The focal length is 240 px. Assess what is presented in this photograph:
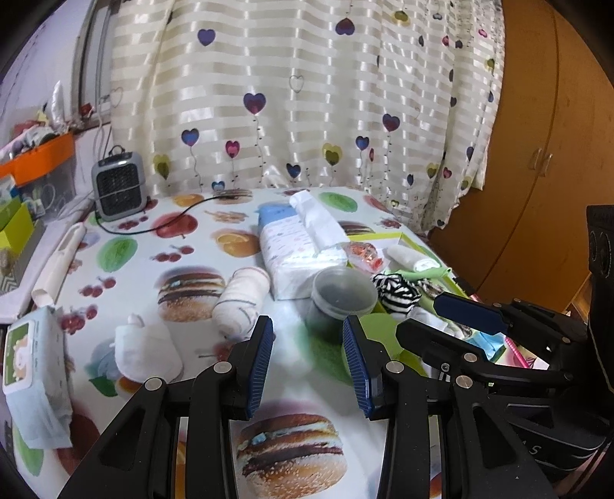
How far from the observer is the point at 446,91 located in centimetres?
60.3

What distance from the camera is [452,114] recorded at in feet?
2.232

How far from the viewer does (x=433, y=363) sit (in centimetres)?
9.9

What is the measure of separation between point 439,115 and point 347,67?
1.440 feet

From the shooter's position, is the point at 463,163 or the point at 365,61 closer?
the point at 365,61

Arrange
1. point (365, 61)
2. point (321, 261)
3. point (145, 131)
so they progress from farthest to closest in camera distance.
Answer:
point (365, 61) → point (145, 131) → point (321, 261)

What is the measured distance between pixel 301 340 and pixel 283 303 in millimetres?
56

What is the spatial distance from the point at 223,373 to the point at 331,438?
0.163 metres

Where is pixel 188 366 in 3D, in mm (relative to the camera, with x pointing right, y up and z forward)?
(-119, -107, 200)

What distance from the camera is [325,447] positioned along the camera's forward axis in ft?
0.529

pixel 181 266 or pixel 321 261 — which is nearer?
pixel 321 261

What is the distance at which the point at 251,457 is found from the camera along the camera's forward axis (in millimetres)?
145

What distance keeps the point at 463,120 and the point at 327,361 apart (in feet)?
3.255

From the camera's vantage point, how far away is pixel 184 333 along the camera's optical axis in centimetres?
22.9

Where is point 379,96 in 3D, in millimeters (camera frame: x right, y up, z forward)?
(235, 529, 604)

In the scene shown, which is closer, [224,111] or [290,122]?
[224,111]

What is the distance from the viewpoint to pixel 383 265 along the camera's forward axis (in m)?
0.378

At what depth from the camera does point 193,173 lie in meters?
0.541

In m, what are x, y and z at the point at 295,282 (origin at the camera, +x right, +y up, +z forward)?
(-0.012, -0.025, 0.272)

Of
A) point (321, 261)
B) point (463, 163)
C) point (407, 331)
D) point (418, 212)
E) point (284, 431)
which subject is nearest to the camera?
point (407, 331)

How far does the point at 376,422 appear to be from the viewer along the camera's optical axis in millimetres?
183

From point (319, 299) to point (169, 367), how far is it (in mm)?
162

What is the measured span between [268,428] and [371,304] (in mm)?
155
